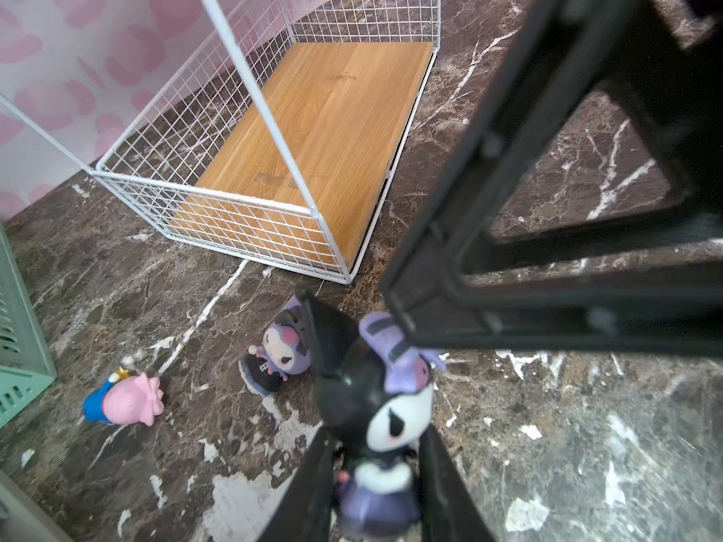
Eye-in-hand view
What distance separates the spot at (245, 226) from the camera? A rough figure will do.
approximately 277 mm
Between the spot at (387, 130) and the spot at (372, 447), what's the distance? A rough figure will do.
approximately 280 mm
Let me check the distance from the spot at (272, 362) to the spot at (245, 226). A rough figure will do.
approximately 127 mm
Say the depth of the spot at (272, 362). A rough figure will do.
approximately 202 mm
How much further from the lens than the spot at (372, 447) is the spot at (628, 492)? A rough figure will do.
approximately 76 mm
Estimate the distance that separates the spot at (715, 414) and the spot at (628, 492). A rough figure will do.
approximately 66 mm
